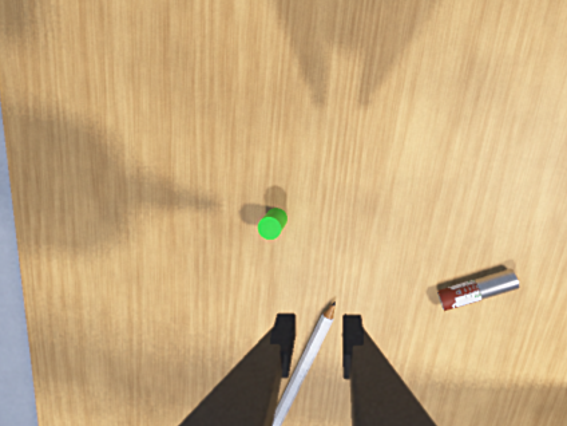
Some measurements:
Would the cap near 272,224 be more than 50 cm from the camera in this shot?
no

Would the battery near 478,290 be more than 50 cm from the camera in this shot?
no

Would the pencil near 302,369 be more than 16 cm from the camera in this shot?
yes

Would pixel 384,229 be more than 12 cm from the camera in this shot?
yes

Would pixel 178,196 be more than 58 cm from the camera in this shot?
no

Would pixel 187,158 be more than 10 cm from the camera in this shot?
yes

